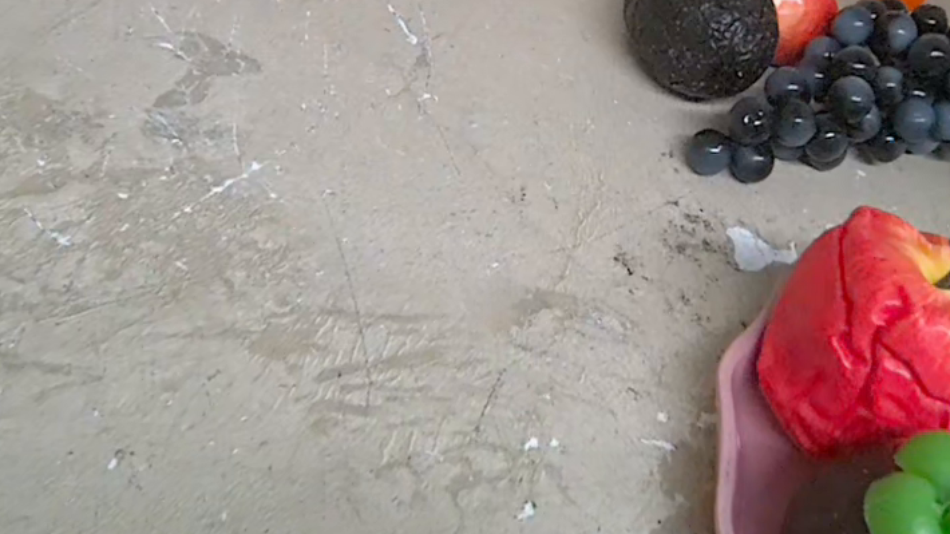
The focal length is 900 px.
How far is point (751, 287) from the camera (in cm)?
34.3
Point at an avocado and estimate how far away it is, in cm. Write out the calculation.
Pixel: (697, 12)
Endpoints: (625, 28), (778, 28)
Span in the image = 778 - 625 = 153 px
Actual span ~ 6.6 cm
Depth = focal length * actual span / span in the image = 900 * 6.6 / 153 = 38.8 cm
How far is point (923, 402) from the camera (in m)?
0.247
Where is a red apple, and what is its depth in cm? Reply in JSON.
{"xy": [893, 335], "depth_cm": 24.5}
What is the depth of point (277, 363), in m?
0.266
